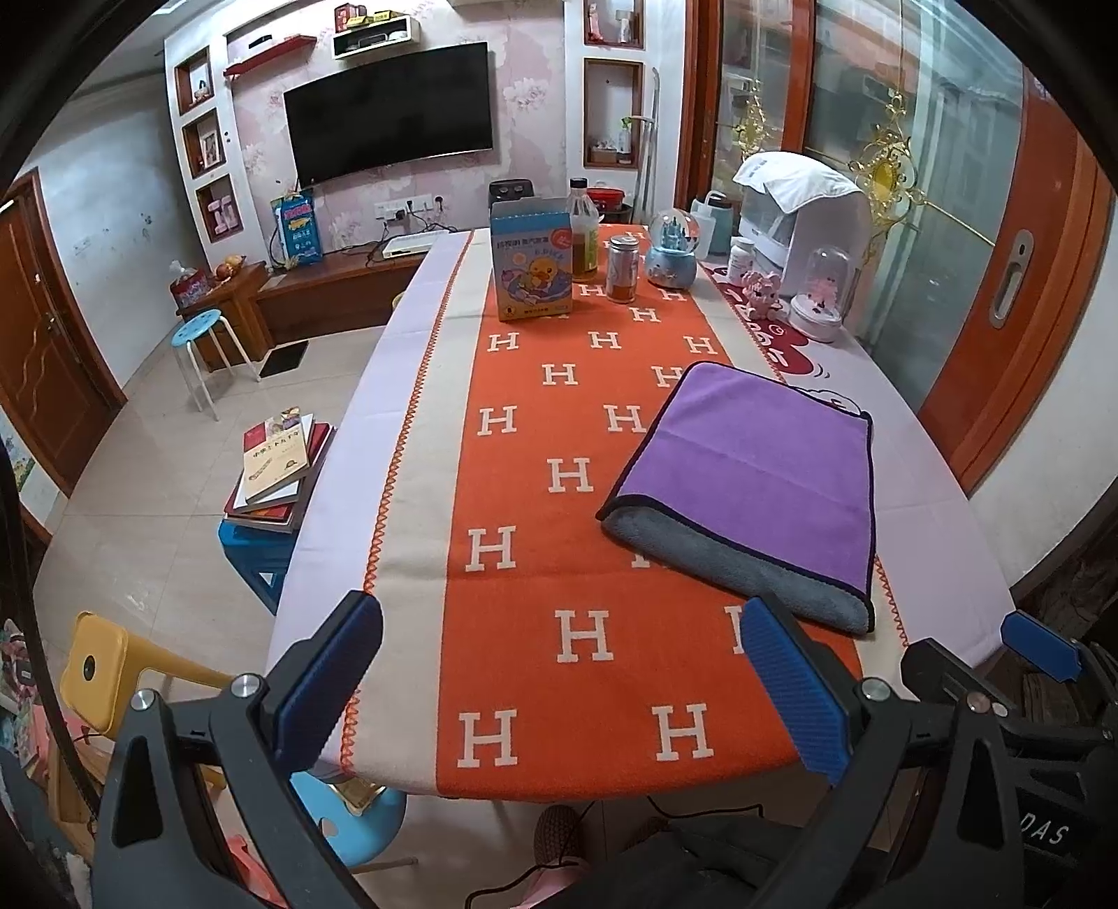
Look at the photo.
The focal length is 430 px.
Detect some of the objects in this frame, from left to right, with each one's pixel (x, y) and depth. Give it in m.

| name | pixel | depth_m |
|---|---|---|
| book | [238, 505] | 0.656 |
| blue plastic stool | [262, 558] | 0.721 |
| book | [278, 461] | 0.708 |
| book | [288, 518] | 0.665 |
| blue cartoon box | [531, 238] | 0.558 |
| brown liquid bottle | [584, 215] | 0.660 |
| blue snow globe | [671, 263] | 0.699 |
| pink figurine | [760, 292] | 0.648 |
| purple cloth | [769, 468] | 0.446 |
| glass jar | [829, 270] | 0.577 |

